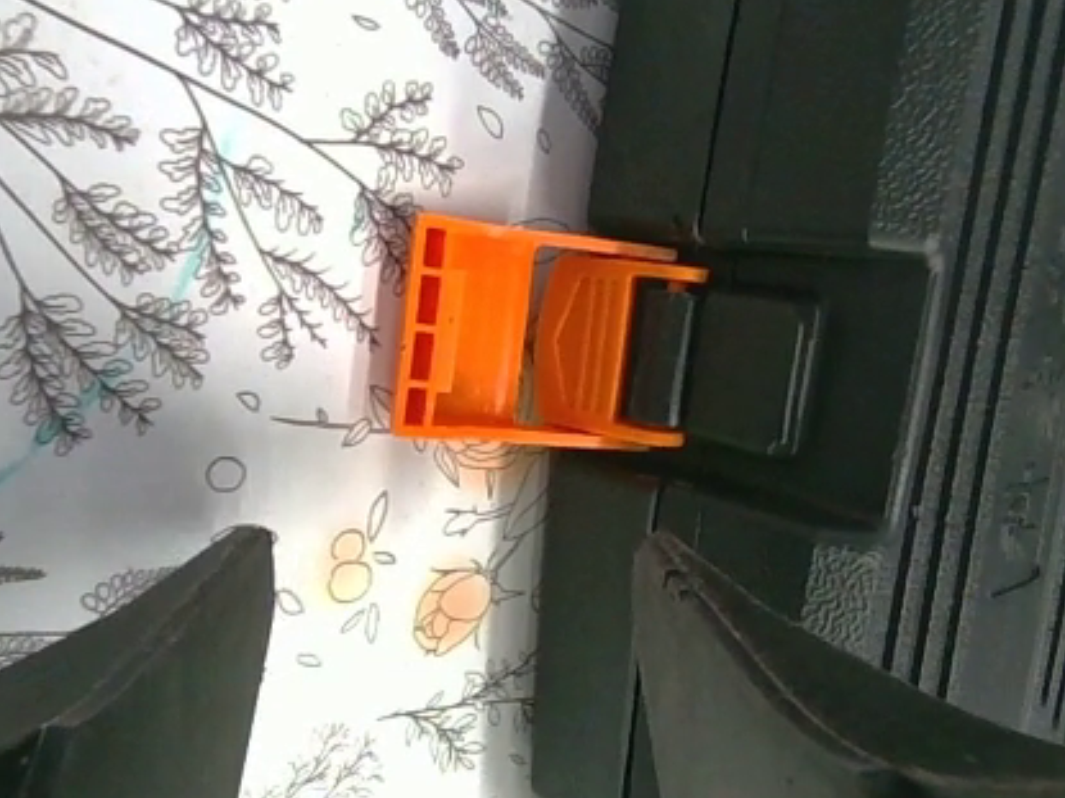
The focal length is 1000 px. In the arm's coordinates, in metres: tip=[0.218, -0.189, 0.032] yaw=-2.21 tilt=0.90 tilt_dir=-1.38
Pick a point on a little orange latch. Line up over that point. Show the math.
Little orange latch: pixel (458, 391)
Spot straight below the gripper: (349, 509)
Offset right in the image ≈ 0.016 m
Offset up in the image ≈ 0.020 m
Image right, in the arm's axes = (cos(yaw), sin(yaw)) = (cos(-2.21), sin(-2.21)) = (-0.597, -0.803)
Image up, in the arm's axes = (-sin(yaw), cos(yaw)) = (0.803, -0.597)
Move = offset right × image right + offset up × image up = 0.016 × (-0.597, -0.803) + 0.020 × (0.803, -0.597) = (0.007, -0.025) m
Goal = tip + move = (0.218, -0.189) + (0.007, -0.025) = (0.225, -0.214) m
Length of the move = √(0.007² + (-0.025)²) = 0.026 m
Lined up before the move (within 0.02 m)? 0.026 ≥ 0.02, so no
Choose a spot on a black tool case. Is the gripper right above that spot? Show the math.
Black tool case: pixel (925, 37)
Spot straight below the gripper: (349, 509)
Offset right in the image ≈ 0.057 m
Offset up in the image ≈ 0.075 m
Image right, in the arm's axes = (cos(yaw), sin(yaw)) = (cos(-2.21), sin(-2.21)) = (-0.597, -0.803)
Image up, in the arm's axes = (-sin(yaw), cos(yaw)) = (0.803, -0.597)
Move = offset right × image right + offset up × image up = 0.057 × (-0.597, -0.803) + 0.075 × (0.803, -0.597) = (0.026, -0.091) m
Goal = tip + move = (0.218, -0.189) + (0.026, -0.091) = (0.244, -0.280) m
Length of the move = √(0.026² + (-0.091)²) = 0.095 m
Lined up (within 0.02 m)? 0.095 ≥ 0.02, so no
